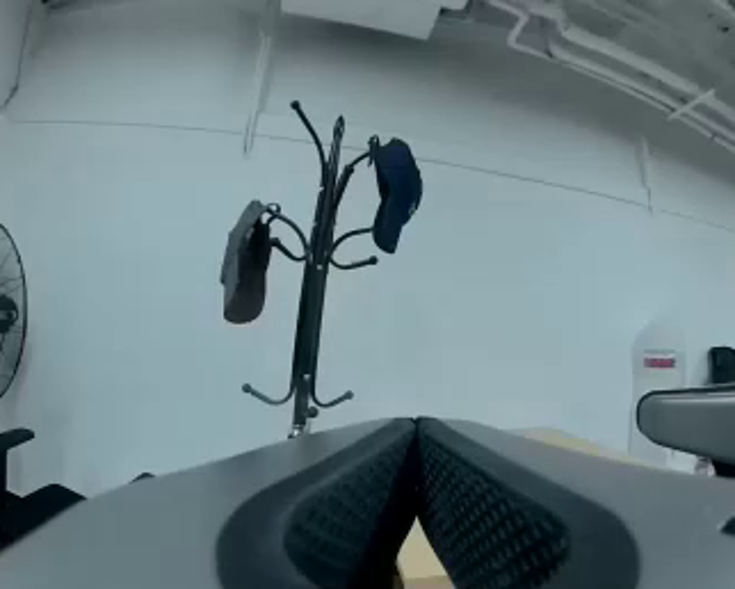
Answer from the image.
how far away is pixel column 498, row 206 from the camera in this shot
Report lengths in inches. 74.6
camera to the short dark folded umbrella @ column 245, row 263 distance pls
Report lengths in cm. 93.4
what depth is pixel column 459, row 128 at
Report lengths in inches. 75.8
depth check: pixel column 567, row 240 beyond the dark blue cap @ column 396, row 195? Yes
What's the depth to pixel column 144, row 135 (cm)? 169.7
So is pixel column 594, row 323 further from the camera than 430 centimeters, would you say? No
